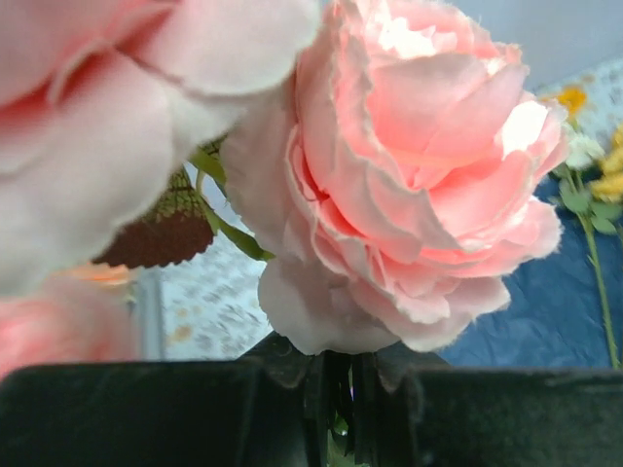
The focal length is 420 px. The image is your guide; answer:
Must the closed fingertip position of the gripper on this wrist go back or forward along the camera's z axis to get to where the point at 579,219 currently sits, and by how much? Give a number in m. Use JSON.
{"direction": "forward", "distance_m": 0.407}

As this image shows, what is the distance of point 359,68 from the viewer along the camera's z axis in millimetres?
62

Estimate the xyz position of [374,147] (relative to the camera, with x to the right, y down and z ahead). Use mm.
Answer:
(10, -13, 62)

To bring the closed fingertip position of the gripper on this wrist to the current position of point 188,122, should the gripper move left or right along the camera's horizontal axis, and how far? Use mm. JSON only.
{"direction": "left", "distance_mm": 30}

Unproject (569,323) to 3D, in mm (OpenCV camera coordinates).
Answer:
(321, 112, 486)

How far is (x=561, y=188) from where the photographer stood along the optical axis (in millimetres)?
597

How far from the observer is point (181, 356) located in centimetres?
64.2

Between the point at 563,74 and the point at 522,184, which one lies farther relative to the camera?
the point at 563,74

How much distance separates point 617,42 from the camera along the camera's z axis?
30.26 inches

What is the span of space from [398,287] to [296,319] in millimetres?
26

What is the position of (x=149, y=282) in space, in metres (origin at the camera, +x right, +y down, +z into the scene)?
(-0.282, 0.087, 0.764)

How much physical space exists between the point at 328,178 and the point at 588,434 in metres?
0.048

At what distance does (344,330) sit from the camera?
3.33 inches

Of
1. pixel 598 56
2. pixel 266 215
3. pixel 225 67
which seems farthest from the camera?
pixel 598 56

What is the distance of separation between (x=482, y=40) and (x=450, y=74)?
2.1 centimetres

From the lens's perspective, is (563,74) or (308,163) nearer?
(308,163)

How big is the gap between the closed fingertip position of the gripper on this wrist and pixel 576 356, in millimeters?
452

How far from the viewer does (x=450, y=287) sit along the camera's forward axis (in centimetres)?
7.3

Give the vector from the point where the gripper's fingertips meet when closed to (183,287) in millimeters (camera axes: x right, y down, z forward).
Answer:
(-226, 71, 581)

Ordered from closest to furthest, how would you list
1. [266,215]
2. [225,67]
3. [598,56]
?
[225,67] → [266,215] → [598,56]

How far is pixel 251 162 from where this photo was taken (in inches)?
3.01

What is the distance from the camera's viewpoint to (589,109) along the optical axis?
71.3 centimetres

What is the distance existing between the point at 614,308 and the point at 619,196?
0.177 metres

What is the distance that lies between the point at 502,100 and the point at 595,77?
2.991ft

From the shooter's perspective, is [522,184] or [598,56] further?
[598,56]

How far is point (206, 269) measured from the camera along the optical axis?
2.429ft

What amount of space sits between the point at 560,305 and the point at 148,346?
59.9cm
